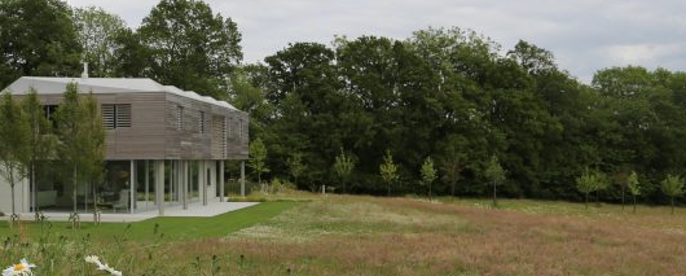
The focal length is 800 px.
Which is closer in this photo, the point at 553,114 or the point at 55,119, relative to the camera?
the point at 55,119

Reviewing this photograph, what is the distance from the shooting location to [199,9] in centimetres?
6708

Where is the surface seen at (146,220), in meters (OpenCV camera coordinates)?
(-7.34, 3.10, 29.46)

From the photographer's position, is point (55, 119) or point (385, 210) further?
point (385, 210)

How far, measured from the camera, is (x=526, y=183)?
69.0m

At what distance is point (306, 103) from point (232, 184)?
592 inches

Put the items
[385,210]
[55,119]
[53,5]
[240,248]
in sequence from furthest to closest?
[53,5], [385,210], [55,119], [240,248]

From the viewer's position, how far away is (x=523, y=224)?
102 ft

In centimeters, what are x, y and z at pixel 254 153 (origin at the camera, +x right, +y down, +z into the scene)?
(-641, 112, 5725)

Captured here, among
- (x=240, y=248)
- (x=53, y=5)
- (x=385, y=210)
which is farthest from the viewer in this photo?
(x=53, y=5)

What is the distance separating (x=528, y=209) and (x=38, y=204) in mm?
33595

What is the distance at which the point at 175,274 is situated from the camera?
8.34m

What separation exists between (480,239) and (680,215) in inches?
1435

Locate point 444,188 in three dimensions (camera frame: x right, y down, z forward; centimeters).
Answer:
(835, 419, 6686)

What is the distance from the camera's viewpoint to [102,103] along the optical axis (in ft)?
113

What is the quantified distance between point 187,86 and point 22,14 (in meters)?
14.2

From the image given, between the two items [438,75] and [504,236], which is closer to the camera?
[504,236]

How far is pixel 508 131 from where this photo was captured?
67675mm

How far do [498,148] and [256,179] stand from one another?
19.9 m

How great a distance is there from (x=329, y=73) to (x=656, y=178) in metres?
29.6

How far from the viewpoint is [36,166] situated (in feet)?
99.1

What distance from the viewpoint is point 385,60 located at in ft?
217

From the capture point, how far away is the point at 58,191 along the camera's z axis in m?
34.9
